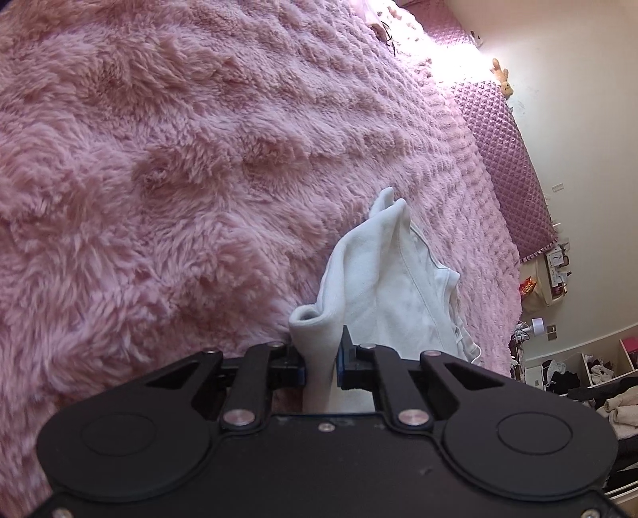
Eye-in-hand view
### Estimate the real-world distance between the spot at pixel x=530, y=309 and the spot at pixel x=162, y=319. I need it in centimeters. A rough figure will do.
around 237 centimeters

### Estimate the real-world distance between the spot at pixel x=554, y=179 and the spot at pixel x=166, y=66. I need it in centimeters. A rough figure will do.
around 240 centimeters

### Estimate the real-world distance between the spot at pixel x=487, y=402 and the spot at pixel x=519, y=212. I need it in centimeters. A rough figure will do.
around 204 centimeters

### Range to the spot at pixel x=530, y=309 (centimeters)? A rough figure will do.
around 183 centimeters

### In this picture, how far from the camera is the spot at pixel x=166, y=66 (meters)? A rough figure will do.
around 0.11 meters

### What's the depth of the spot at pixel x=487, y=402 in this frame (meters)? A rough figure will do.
around 0.06 meters

